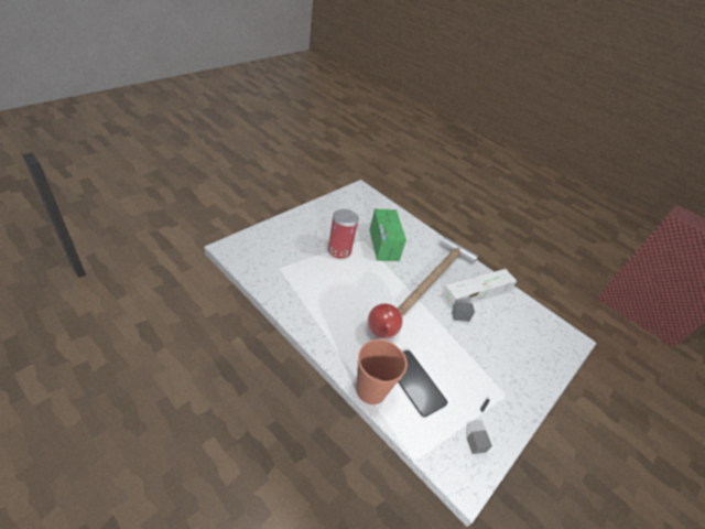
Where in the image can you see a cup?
[379,367]

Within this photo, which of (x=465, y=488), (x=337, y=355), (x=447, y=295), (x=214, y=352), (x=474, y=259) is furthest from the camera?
(x=214, y=352)

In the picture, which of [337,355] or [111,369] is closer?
[337,355]

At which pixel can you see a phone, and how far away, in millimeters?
(421, 387), 852 millimeters

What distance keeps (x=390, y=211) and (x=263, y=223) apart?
352mm

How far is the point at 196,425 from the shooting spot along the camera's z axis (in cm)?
156.3

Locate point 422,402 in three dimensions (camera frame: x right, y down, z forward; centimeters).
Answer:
(13.9, 27.5, 82.7)

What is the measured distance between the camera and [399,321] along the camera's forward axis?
897mm

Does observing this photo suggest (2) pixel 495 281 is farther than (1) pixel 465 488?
Yes

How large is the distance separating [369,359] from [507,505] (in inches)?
44.65

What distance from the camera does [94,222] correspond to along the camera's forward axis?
2236mm

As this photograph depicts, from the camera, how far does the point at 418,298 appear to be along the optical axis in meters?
1.012

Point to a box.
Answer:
(478, 288)

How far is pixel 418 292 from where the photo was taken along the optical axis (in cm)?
101.8

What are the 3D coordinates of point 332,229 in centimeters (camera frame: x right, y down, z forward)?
(-5.1, -8.7, 104.5)

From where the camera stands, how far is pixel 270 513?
4.588 feet

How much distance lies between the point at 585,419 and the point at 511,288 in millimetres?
1143

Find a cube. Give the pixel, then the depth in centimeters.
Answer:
(479, 442), 76.4 centimeters

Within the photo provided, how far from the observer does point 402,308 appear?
0.976m

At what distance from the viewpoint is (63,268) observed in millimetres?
1986

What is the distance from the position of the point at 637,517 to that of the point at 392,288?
142.9 centimetres
